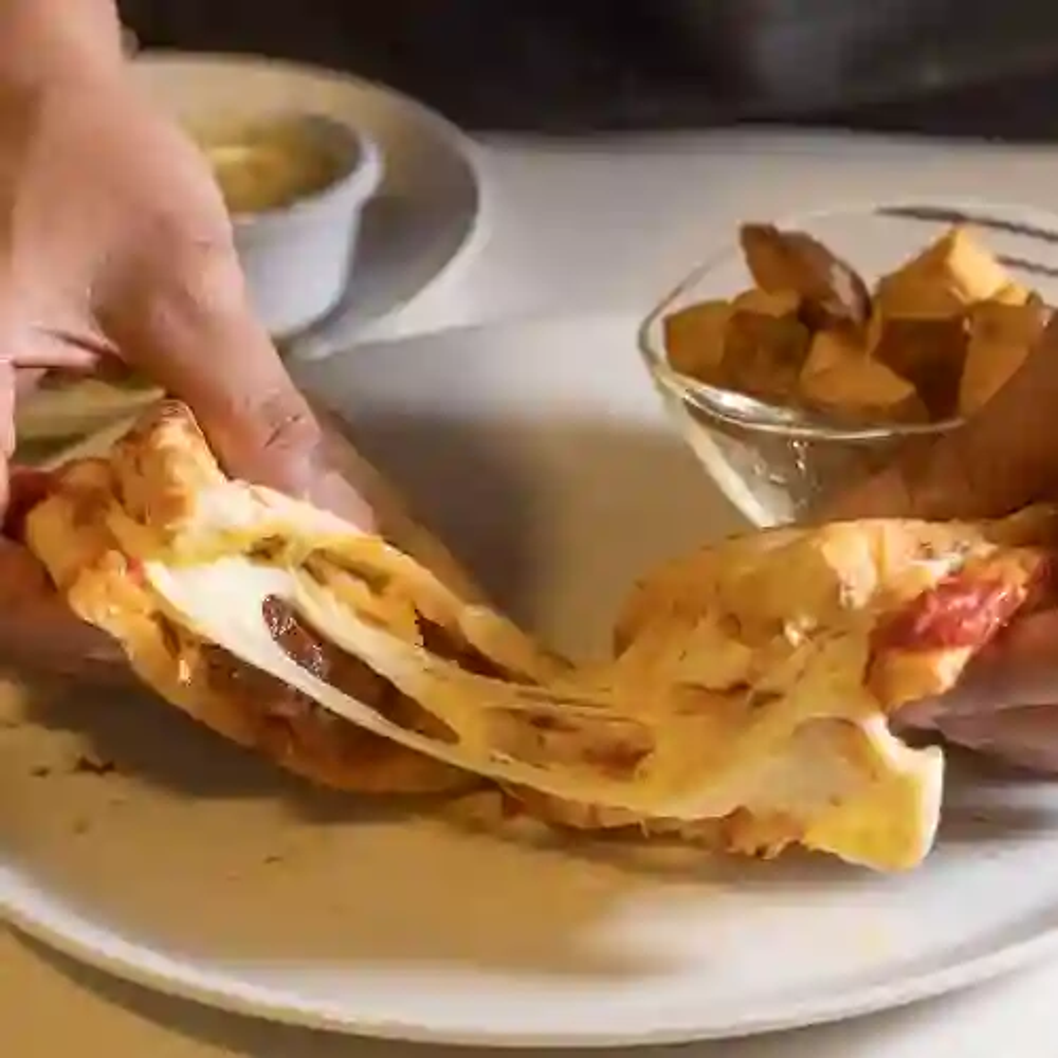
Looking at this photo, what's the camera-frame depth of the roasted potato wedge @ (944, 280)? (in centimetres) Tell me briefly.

85.5 centimeters, roughly.

